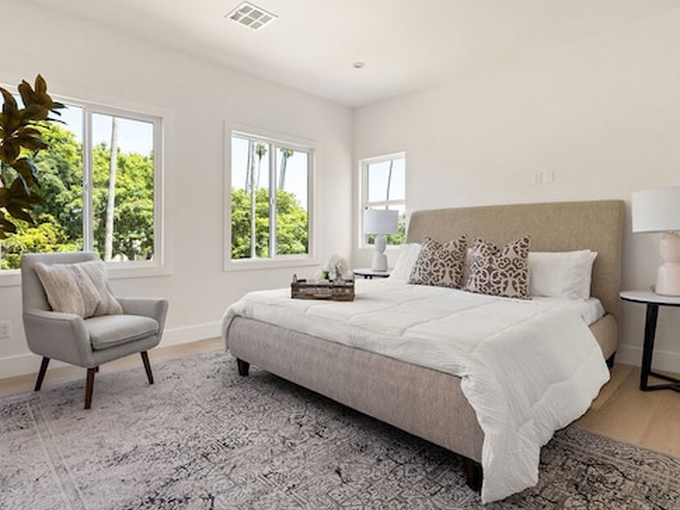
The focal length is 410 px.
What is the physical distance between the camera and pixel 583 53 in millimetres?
3499

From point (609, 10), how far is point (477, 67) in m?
1.16

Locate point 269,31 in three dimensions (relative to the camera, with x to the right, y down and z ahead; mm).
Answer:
(-585, -1852, 3299)

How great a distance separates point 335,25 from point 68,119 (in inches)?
89.8

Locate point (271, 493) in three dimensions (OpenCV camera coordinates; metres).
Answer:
(-0.28, 0.95, 1.63)

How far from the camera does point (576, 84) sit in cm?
356

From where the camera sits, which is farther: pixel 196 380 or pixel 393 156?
pixel 393 156

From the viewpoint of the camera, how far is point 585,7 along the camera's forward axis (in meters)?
3.02

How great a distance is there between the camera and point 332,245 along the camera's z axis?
5180mm

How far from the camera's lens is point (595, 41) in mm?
3439

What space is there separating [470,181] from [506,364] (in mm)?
2910

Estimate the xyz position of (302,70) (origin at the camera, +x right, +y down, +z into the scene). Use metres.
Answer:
(-0.40, -1.89, 4.11)

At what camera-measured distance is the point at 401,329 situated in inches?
77.6

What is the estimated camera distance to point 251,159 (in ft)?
14.5

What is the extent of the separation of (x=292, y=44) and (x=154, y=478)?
3.36 meters

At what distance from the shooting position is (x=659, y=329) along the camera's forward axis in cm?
326

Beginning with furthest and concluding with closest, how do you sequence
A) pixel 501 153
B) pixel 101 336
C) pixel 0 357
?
pixel 501 153 → pixel 0 357 → pixel 101 336

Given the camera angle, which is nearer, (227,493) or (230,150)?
(227,493)

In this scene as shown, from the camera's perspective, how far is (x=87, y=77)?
3121mm

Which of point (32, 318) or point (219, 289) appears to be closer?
point (32, 318)

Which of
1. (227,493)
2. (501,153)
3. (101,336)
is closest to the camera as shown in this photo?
(227,493)

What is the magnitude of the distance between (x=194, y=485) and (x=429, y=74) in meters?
4.08

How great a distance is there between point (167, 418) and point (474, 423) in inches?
64.1
